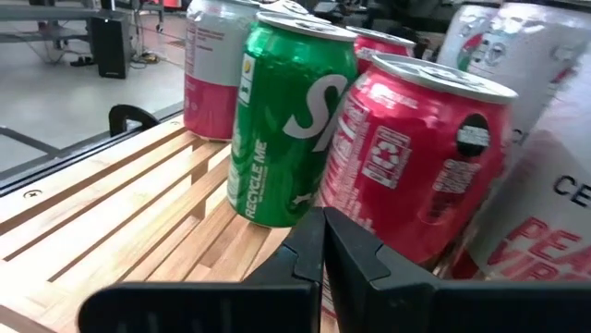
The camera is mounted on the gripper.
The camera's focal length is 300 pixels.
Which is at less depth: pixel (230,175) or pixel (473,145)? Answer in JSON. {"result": "pixel (473,145)"}
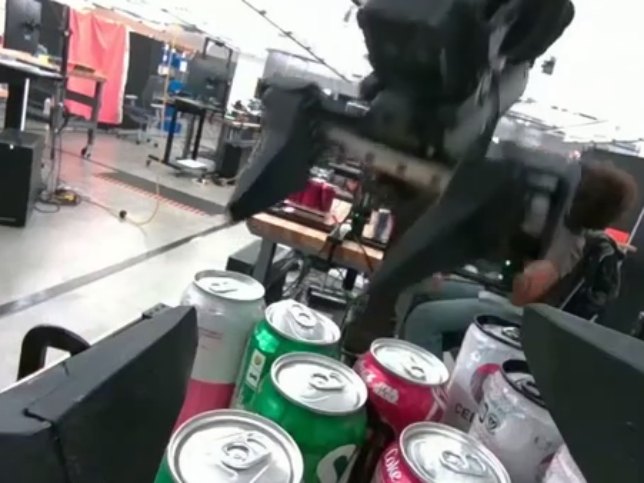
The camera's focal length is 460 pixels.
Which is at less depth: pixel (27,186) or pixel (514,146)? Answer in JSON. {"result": "pixel (514,146)"}
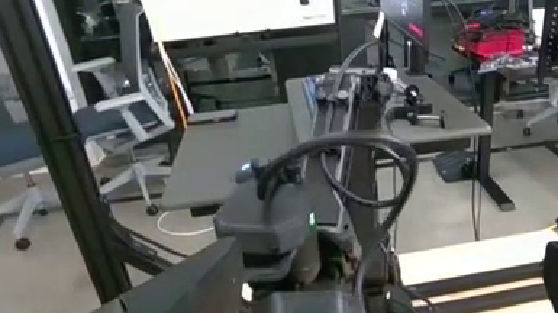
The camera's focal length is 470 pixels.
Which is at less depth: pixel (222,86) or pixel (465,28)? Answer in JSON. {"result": "pixel (465,28)"}
